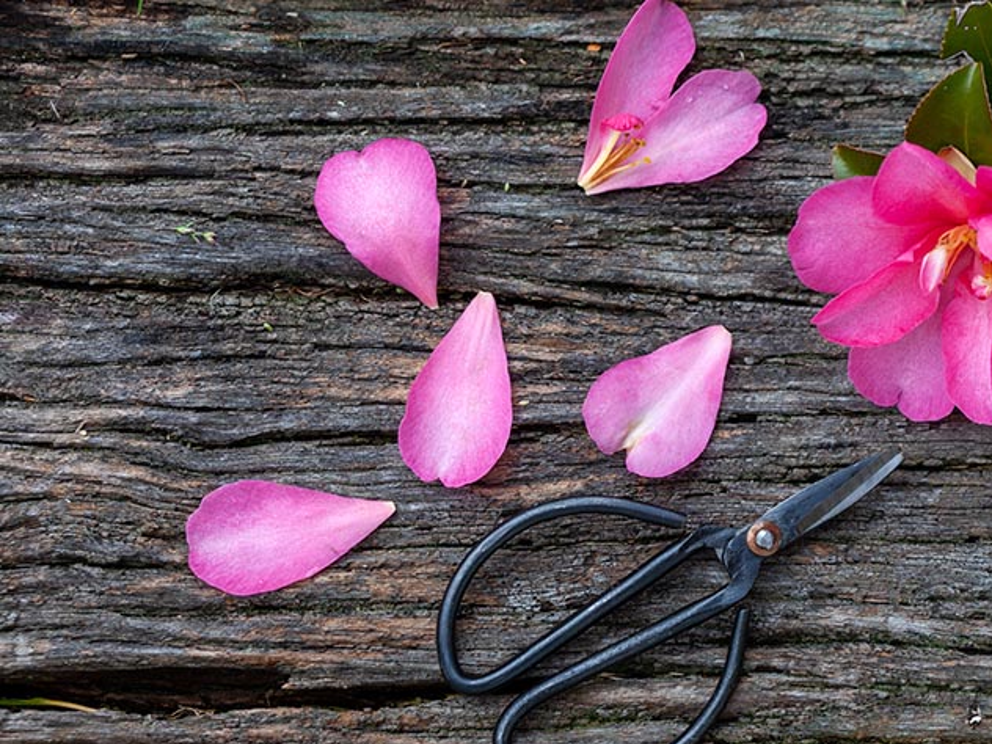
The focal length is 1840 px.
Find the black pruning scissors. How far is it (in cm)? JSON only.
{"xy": [628, 647], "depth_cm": 51.2}
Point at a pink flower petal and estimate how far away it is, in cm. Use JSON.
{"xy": [273, 534], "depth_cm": 52.6}
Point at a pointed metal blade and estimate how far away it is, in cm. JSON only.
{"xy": [818, 503], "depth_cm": 51.5}
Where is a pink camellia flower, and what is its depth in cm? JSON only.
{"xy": [940, 284], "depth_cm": 50.2}
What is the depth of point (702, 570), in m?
0.531
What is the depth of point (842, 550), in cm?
53.3
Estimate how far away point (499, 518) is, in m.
0.533
